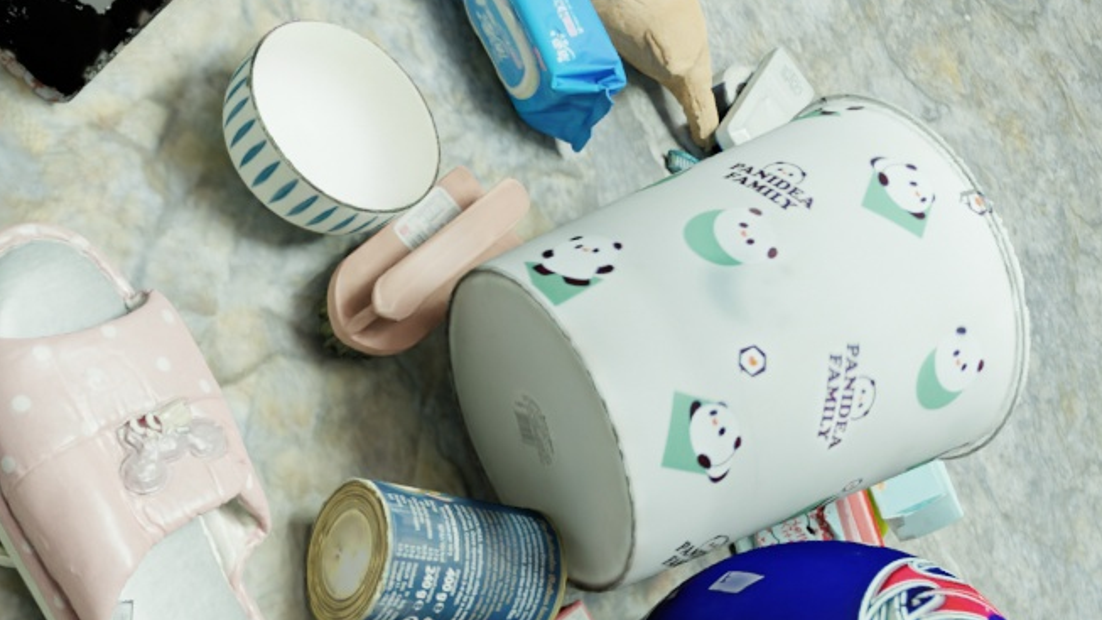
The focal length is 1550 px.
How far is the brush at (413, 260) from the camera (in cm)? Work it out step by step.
Edges: (337, 340), (522, 184)
Actual size across the view ≈ 13.3 cm
Size in the image = √((522 - 337)² + (340 - 184)²) = 242 px
Distance from the camera = focal length · actual size / size in the image = 1550 · 13.3 / 242 = 85.2 cm
